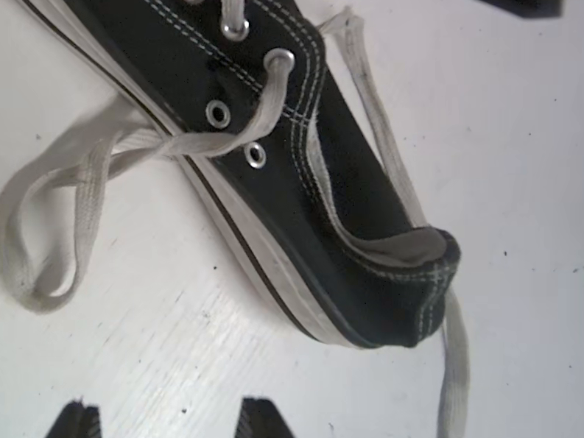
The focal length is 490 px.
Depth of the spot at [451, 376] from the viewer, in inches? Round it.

Approximately 11 inches

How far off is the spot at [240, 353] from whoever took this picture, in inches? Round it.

Approximately 8 inches

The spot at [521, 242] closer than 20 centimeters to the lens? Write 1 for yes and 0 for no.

0

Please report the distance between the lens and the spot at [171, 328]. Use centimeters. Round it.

Approximately 18 centimeters

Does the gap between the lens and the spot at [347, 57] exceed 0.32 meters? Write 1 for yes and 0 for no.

0

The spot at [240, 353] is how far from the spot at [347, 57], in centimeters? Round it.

Approximately 13 centimeters

